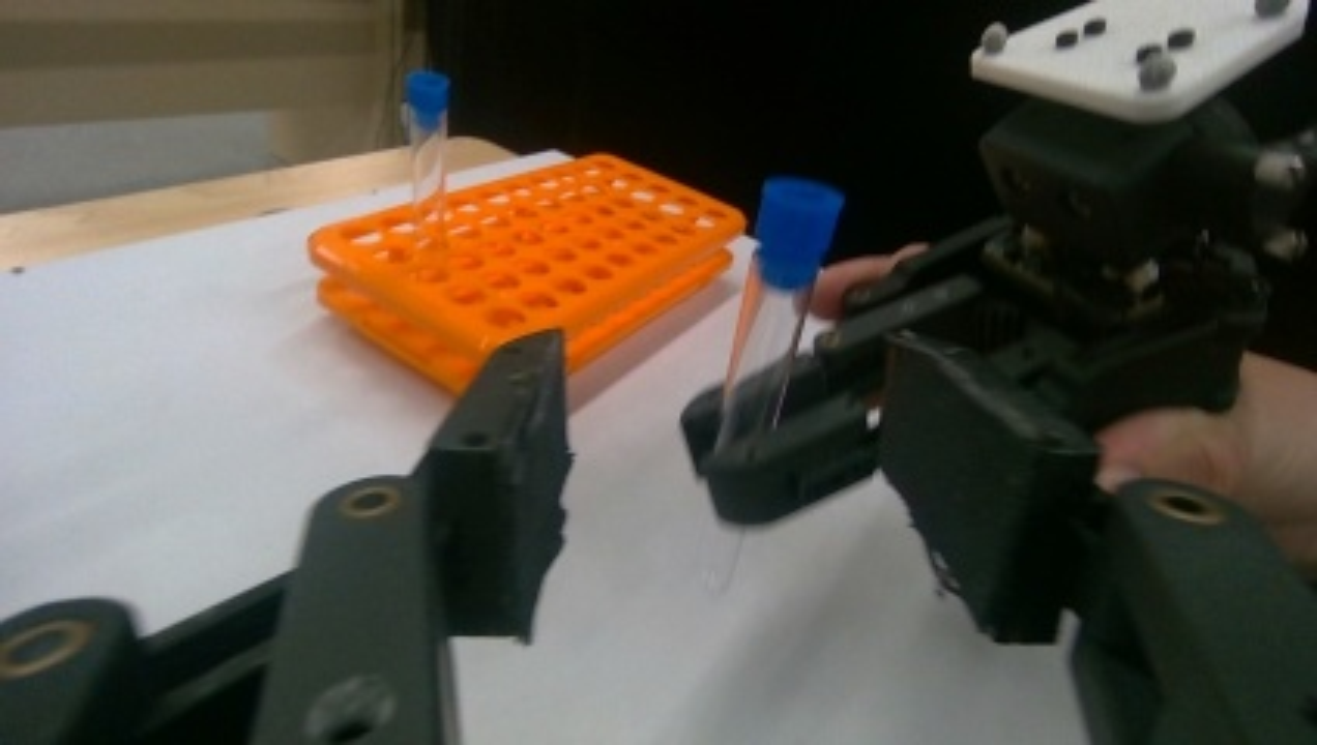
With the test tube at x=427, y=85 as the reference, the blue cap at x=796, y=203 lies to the right in the picture.
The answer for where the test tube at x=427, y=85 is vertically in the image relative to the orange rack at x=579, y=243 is up.
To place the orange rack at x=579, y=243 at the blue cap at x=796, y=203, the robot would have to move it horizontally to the right in the image.
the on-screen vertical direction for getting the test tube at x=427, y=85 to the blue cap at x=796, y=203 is down
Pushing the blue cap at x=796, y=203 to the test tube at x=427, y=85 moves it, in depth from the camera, farther
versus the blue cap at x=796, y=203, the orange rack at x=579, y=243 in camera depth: farther
